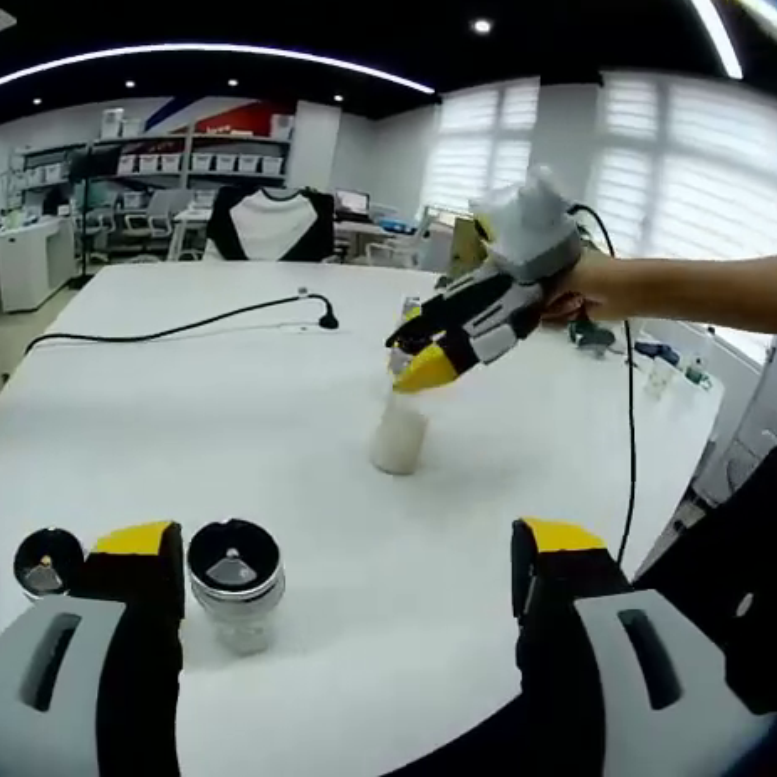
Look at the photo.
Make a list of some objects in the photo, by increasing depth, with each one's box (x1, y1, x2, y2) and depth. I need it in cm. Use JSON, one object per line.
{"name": "black round lid", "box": [186, 519, 280, 592], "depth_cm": 14.2}
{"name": "white storage bin", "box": [101, 107, 124, 139], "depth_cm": 300.1}
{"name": "laptop", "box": [336, 190, 373, 223], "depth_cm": 323.2}
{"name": "white storage bin", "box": [121, 117, 144, 138], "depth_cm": 326.9}
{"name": "white storage bin", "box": [138, 154, 159, 173], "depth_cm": 361.2}
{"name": "white storage bin", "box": [191, 153, 215, 173], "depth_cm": 389.2}

